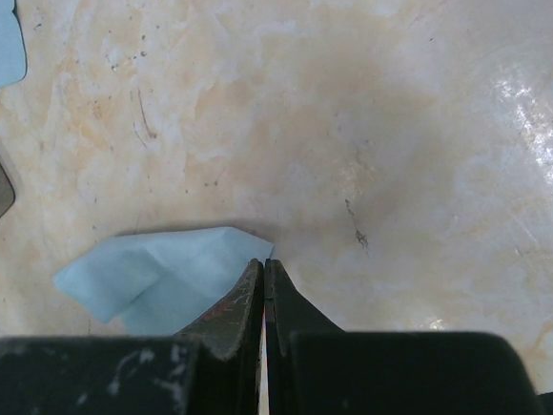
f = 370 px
real distance the surface at (x=463, y=131) to the surface at (x=316, y=3) (m)	0.078
est. distance the surface at (x=484, y=11) to the surface at (x=370, y=122) (m)	0.054
3D dist the surface at (x=519, y=156) to the surface at (x=161, y=267) (m)	0.171
